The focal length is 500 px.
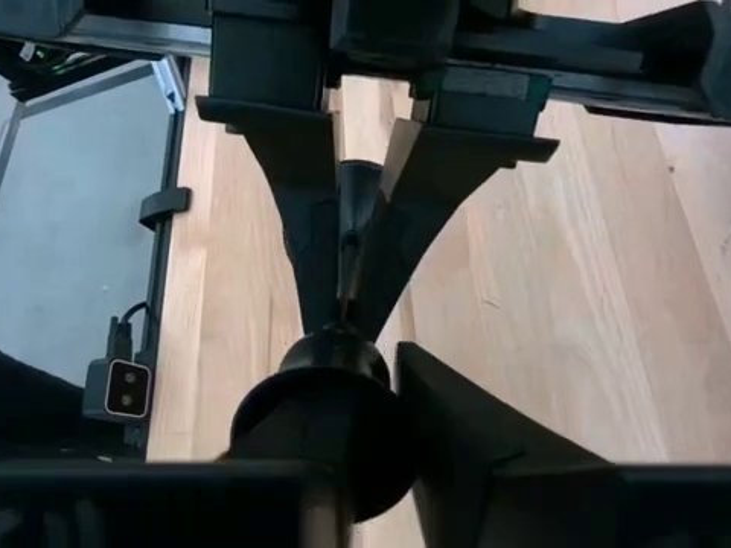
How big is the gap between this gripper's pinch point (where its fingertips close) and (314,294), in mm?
25

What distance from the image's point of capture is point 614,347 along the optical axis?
0.325 metres

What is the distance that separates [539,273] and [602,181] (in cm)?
8.2

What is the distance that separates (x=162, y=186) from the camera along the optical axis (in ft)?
1.642

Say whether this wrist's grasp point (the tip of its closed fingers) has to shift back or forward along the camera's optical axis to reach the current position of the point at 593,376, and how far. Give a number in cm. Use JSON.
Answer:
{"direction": "forward", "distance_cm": 21.2}

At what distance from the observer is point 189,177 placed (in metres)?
0.496

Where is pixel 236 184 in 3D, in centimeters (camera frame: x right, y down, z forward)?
(-12.6, -8.7, 47.3)

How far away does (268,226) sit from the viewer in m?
0.443

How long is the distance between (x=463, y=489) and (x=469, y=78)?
8.4 centimetres

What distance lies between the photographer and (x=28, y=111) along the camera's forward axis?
7.083 ft

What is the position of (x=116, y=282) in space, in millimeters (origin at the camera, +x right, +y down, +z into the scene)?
(-848, 28, 1607)

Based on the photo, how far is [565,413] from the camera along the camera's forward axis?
31.9 cm

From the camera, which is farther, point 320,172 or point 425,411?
point 320,172

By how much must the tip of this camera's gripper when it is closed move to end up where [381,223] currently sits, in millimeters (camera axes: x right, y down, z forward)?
(2, -32, 10)

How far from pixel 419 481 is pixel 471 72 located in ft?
0.276

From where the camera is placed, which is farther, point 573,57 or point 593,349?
point 593,349

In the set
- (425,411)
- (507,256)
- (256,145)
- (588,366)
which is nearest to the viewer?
(425,411)

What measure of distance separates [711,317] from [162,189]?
472 mm

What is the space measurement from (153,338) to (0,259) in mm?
1897

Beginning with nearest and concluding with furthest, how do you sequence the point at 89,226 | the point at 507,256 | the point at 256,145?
the point at 256,145
the point at 507,256
the point at 89,226

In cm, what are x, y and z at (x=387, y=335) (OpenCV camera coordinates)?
(1.6, 4.6, 37.2)

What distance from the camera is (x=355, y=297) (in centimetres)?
12.7

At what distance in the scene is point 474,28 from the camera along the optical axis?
0.105 meters

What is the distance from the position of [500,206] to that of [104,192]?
180.5 centimetres

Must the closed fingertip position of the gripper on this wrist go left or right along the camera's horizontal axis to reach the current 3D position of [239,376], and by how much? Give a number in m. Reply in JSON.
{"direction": "left", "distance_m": 0.105}

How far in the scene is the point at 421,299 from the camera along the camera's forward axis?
0.374m

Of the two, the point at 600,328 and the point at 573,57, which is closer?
the point at 573,57
